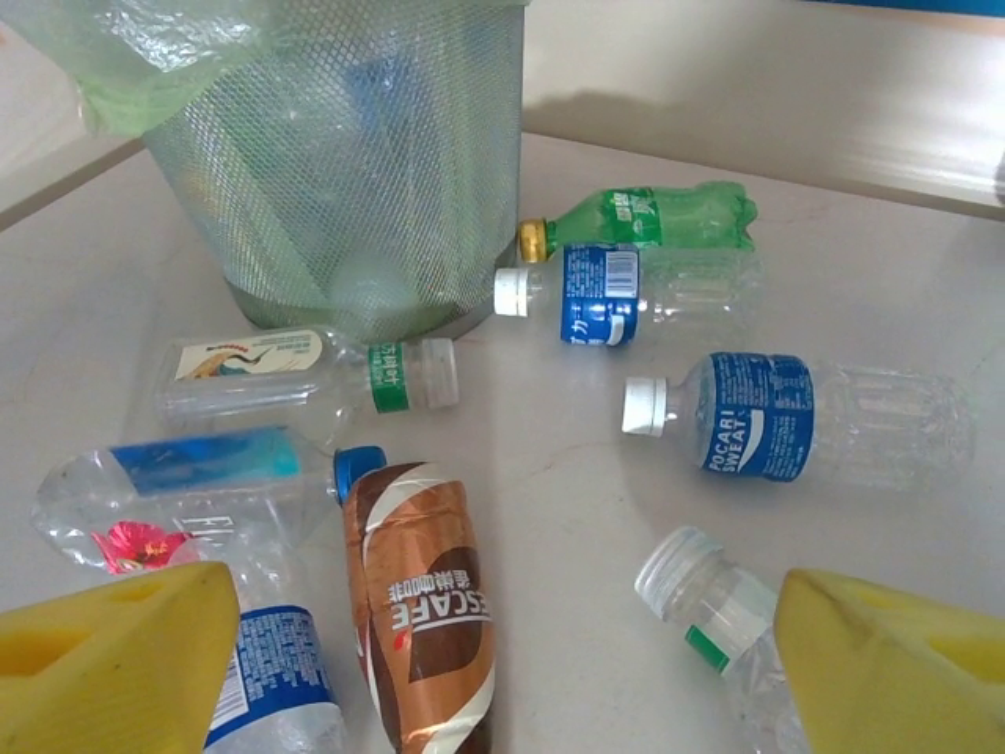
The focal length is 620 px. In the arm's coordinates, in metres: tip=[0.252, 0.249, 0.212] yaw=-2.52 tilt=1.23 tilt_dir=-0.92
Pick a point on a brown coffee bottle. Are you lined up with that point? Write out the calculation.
Brown coffee bottle: pixel (421, 597)
Going straight down, the gripper lands: below the image
Gap right in the image: about -0.041 m
Gap up in the image: about 0.063 m
Image right, in the arm's axes = (cos(yaw), sin(yaw)) = (cos(-2.52), sin(-2.52)) = (-0.813, -0.582)
Image up, in the arm's axes = (-sin(yaw), cos(yaw)) = (0.582, -0.813)
Move = gap right * image right + gap up * image up = -0.041 * (-0.813, -0.582) + 0.063 * (0.582, -0.813) = (0.070, -0.027) m
Target = tip + move = (0.252, 0.249) + (0.070, -0.027) = (0.322, 0.222) m
Length of the move = sqrt(0.070^2 + (-0.027)^2) = 0.075 m
Lined up (within 0.02 m)? 0.075 >= 0.02, so no
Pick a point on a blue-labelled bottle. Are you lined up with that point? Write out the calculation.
Blue-labelled bottle: pixel (785, 417)
Going straight down, the gripper lands: below the image
Gap right in the image: about 0.123 m
Gap up in the image: about 0.148 m
Image right, in the arm's axes = (cos(yaw), sin(yaw)) = (cos(-2.52), sin(-2.52)) = (-0.813, -0.582)
Image up, in the arm's axes = (-sin(yaw), cos(yaw)) = (0.582, -0.813)
Move = gap right * image right + gap up * image up = 0.123 * (-0.813, -0.582) + 0.148 * (0.582, -0.813) = (-0.014, -0.192) m
Target = tip + move = (0.252, 0.249) + (-0.014, -0.192) = (0.238, 0.057) m
Length of the move = sqrt((-0.014)^2 + (-0.192)^2) = 0.193 m
Lined up (within 0.02 m)? 0.193 >= 0.02, so no
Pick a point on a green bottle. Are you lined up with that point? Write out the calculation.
Green bottle: pixel (660, 217)
Going straight down, the gripper lands: below the image
Gap right in the image: about 0.092 m
Gap up in the image: about 0.318 m
Image right, in the arm's axes = (cos(yaw), sin(yaw)) = (cos(-2.52), sin(-2.52)) = (-0.813, -0.582)
Image up, in the arm's axes = (-sin(yaw), cos(yaw)) = (0.582, -0.813)
Move = gap right * image right + gap up * image up = 0.092 * (-0.813, -0.582) + 0.318 * (0.582, -0.813) = (0.110, -0.312) m
Target = tip + move = (0.252, 0.249) + (0.110, -0.312) = (0.362, -0.063) m
Length of the move = sqrt(0.110^2 + (-0.312)^2) = 0.331 m
Lined up (within 0.02 m)? 0.331 >= 0.02, so no
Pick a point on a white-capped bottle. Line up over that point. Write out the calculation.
White-capped bottle: pixel (707, 597)
Going straight down, the gripper lands: below the image
Gap right in the image: about 0.073 m
Gap up in the image: about 0.067 m
Image right, in the arm's axes = (cos(yaw), sin(yaw)) = (cos(-2.52), sin(-2.52)) = (-0.813, -0.582)
Image up, in the arm's axes = (-sin(yaw), cos(yaw)) = (0.582, -0.813)
Move = gap right * image right + gap up * image up = 0.073 * (-0.813, -0.582) + 0.067 * (0.582, -0.813) = (-0.020, -0.097) m
Target = tip + move = (0.252, 0.249) + (-0.020, -0.097) = (0.232, 0.152) m
Length of the move = sqrt((-0.020)^2 + (-0.097)^2) = 0.099 m
Lined up to begin with (within 0.02 m)? 0.099 >= 0.02, so no
